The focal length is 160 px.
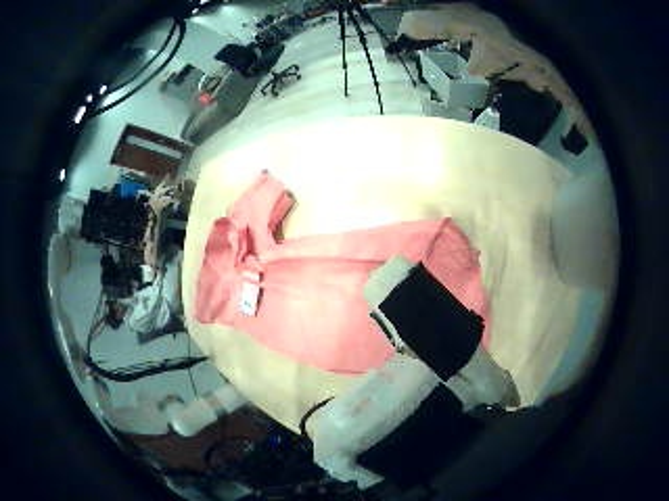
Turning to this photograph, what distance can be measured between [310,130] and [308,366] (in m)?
0.461

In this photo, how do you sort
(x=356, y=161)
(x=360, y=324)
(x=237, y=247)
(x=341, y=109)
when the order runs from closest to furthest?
(x=360, y=324)
(x=356, y=161)
(x=237, y=247)
(x=341, y=109)

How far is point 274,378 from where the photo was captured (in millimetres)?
277

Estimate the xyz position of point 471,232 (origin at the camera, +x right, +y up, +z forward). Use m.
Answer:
(0.184, 0.018, 0.160)

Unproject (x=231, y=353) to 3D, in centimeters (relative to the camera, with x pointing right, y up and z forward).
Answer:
(-28.5, -31.1, 34.9)

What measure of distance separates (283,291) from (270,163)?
273mm

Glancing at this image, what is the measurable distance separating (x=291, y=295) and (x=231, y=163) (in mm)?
435

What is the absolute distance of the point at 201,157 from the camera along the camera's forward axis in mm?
2452

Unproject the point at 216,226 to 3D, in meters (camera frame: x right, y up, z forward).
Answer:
(-0.263, 0.046, 0.315)

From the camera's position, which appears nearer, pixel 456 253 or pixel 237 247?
pixel 456 253

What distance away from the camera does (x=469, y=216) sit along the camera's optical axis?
16.2 centimetres

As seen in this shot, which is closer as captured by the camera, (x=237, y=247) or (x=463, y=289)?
(x=463, y=289)

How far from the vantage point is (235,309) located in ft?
0.995

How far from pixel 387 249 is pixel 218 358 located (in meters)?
0.618

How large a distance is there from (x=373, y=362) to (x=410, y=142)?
1.070 ft

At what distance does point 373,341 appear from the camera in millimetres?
188

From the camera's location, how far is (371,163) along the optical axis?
22.2 cm

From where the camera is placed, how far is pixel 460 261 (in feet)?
0.481

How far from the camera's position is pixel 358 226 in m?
0.225

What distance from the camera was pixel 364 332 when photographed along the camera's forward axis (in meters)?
0.194

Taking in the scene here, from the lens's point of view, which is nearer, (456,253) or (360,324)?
(456,253)

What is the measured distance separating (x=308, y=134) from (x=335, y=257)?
262 millimetres

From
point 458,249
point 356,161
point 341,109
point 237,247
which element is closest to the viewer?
point 458,249
